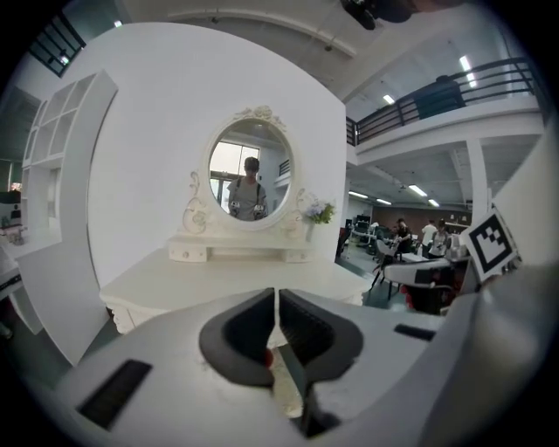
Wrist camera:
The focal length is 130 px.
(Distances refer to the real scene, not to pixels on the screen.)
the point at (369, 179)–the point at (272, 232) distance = 165 in
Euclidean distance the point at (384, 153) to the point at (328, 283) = 114 in
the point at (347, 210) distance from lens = 181 in
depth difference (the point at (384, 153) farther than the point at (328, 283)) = 59 in
